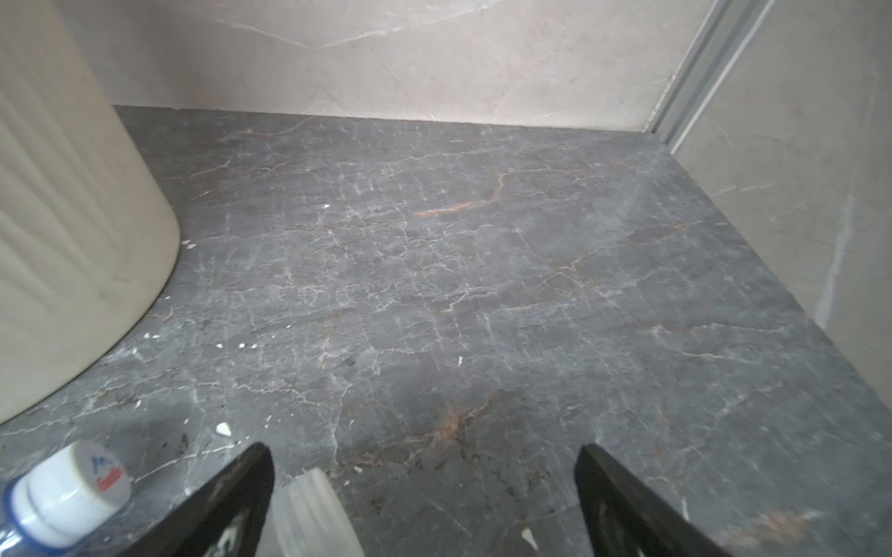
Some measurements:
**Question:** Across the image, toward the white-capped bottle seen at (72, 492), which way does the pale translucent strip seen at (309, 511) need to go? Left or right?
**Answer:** left

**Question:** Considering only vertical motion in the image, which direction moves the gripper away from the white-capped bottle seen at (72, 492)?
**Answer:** up

